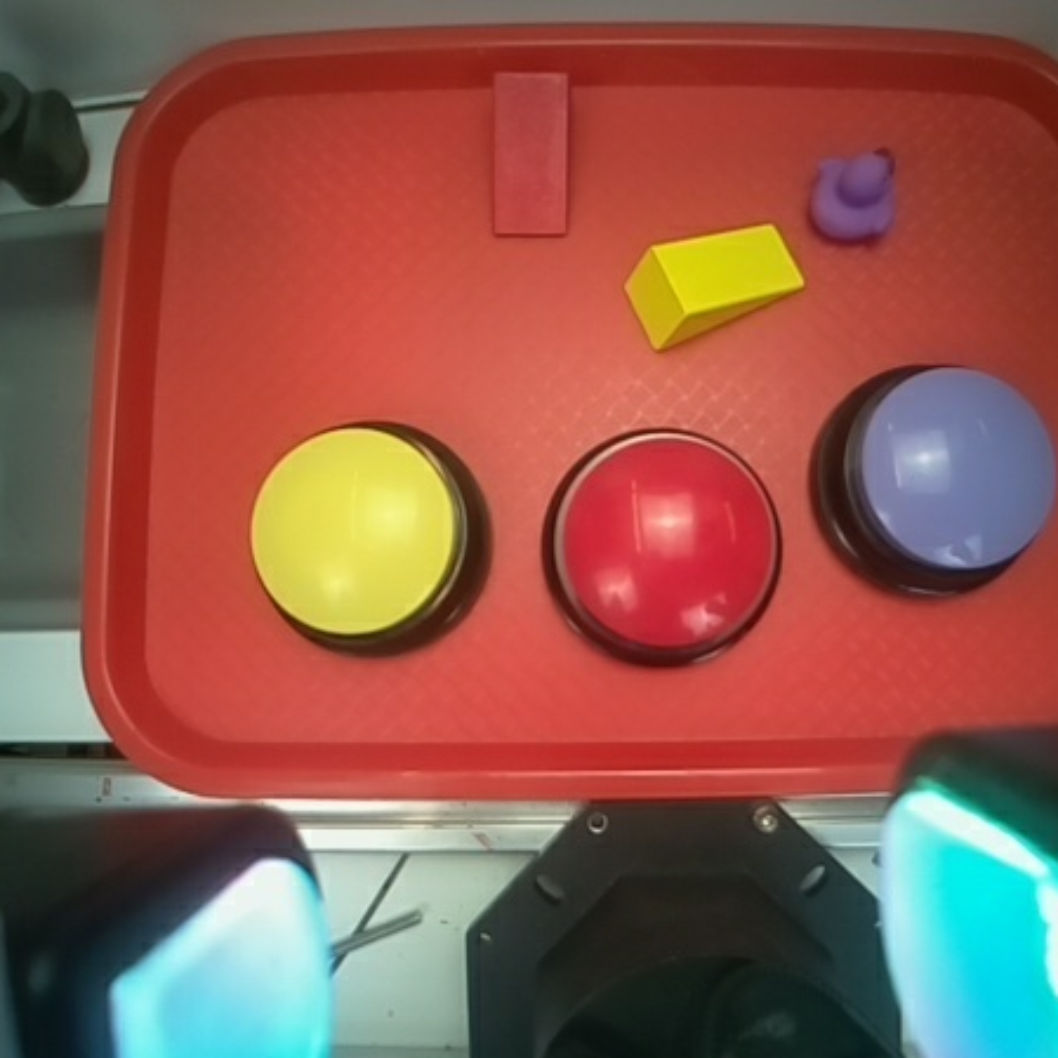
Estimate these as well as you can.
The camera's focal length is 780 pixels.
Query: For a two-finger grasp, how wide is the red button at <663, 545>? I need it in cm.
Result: 8.0
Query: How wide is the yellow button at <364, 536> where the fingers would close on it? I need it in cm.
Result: 7.1
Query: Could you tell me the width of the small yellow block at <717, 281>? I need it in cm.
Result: 3.2
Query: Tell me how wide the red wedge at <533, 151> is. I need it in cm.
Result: 2.9
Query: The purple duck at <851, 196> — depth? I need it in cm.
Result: 28.5
